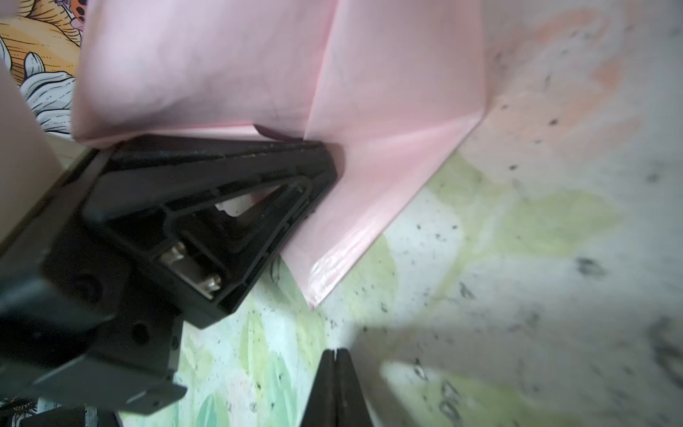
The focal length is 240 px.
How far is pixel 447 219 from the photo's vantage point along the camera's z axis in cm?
8.2

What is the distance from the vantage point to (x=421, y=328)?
0.276ft

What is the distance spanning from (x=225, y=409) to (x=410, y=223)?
0.156 metres

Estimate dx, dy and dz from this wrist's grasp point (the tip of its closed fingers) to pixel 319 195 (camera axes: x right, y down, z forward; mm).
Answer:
(-6, -63, 13)

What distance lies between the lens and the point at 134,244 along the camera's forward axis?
73 millimetres

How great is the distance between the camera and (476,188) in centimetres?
7.8

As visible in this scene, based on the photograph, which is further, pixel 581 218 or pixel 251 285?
pixel 251 285

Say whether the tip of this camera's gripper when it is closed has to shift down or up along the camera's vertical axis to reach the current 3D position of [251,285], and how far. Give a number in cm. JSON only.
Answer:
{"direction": "up", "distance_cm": 2.5}

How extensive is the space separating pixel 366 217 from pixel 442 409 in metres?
0.067

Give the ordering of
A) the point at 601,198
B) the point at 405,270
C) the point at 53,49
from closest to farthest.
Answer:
the point at 601,198 < the point at 405,270 < the point at 53,49

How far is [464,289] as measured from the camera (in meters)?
0.077

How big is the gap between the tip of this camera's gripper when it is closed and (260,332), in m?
0.059

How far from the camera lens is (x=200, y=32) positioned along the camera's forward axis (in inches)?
2.39

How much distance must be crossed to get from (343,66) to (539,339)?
0.088 m

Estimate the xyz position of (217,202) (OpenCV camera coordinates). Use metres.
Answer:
(-0.041, -0.008, 0.083)

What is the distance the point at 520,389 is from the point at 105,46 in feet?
0.484

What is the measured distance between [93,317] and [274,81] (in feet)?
0.253

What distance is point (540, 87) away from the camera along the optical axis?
2.76 inches

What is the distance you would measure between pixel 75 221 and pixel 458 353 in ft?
0.387

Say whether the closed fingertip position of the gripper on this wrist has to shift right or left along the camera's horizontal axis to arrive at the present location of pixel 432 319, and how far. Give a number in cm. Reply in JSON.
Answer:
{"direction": "right", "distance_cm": 3.5}

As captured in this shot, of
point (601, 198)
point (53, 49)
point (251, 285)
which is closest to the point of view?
point (601, 198)

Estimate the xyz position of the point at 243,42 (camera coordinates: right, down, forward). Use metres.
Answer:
(-0.024, -0.044, 0.062)

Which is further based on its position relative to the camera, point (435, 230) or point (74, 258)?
point (435, 230)

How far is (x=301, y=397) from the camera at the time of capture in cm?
11.4

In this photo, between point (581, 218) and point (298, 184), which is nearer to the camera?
point (581, 218)

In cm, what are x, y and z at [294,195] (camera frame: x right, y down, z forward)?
(-1.8, -1.2, 10.4)

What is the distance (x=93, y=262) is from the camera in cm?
6.5
